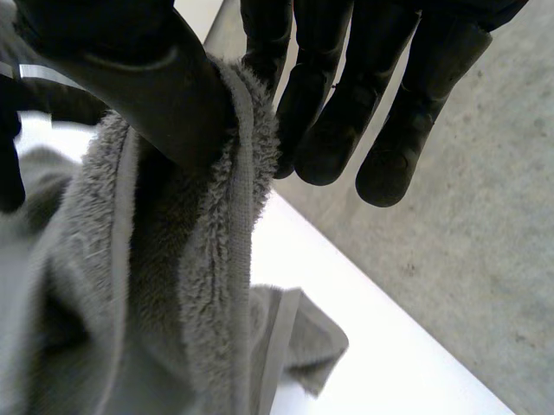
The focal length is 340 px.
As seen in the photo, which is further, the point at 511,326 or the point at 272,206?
the point at 272,206

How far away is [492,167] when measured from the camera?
58.7 cm

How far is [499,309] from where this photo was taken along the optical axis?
1.926 ft

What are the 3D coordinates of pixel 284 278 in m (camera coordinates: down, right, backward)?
(0.117, 0.016, -0.536)

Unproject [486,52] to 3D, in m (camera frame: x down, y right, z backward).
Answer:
(-0.265, 0.369, -0.586)

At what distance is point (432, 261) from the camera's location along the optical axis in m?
0.646

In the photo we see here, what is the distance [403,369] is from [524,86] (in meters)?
0.497

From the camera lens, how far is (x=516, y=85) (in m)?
0.564

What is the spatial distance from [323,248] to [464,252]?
10.25 inches

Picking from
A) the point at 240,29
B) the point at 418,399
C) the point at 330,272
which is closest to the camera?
the point at 418,399

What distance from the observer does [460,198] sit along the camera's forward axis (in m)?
0.616

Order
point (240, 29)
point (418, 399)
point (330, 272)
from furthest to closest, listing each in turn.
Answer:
point (240, 29) → point (330, 272) → point (418, 399)

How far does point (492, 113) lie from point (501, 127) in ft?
0.095

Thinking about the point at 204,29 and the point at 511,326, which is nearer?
the point at 511,326

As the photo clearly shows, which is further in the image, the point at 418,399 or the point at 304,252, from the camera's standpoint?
the point at 304,252

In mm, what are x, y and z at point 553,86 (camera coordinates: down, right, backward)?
(-188, 445, -538)

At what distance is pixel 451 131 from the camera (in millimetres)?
621

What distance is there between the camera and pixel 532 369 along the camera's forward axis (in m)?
0.565

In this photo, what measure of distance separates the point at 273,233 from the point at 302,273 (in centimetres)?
10.1

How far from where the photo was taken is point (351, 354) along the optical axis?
47.9 cm

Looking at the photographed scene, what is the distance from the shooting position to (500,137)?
1.899 ft

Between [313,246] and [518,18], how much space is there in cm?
52.6

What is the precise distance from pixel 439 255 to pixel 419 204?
0.102 metres
